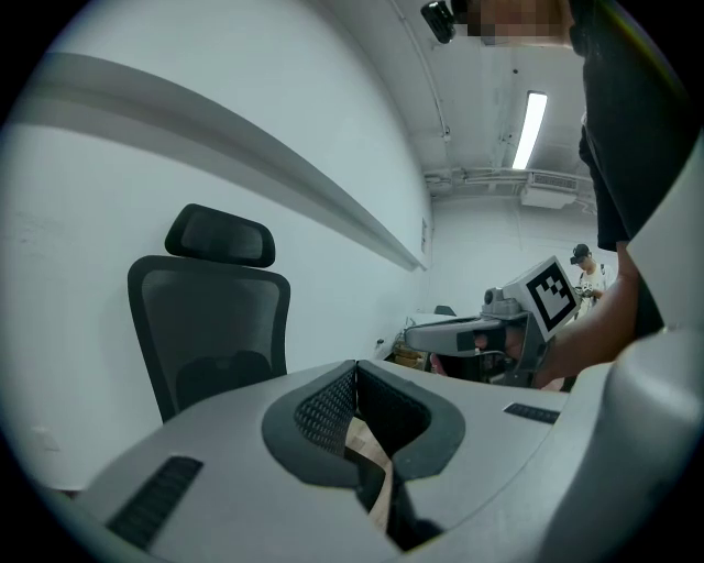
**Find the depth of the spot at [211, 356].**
The camera is 360mm from the spot at [211, 356].

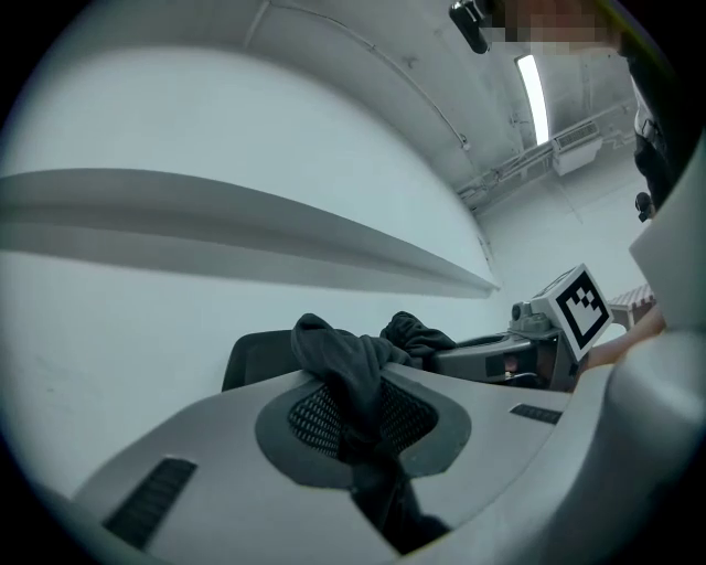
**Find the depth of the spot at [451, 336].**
The camera is 877mm from the spot at [451, 336].

